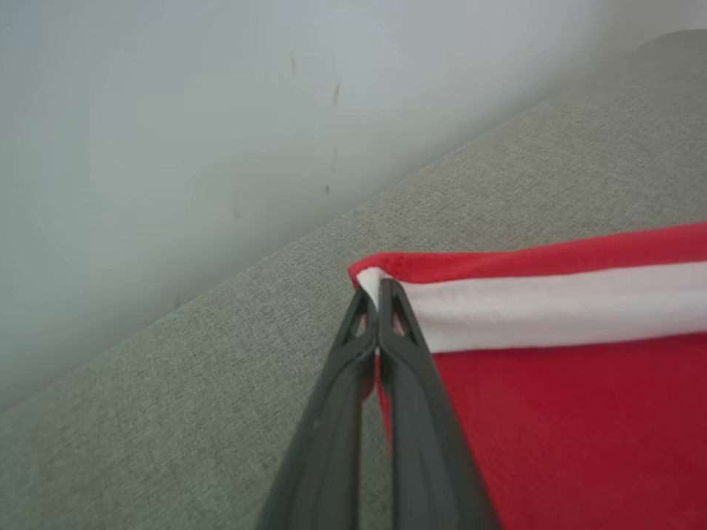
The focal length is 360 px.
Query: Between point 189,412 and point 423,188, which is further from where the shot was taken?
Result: point 423,188
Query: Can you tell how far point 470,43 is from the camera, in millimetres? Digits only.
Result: 338
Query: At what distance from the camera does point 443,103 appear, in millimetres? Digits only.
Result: 366
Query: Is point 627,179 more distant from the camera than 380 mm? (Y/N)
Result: N
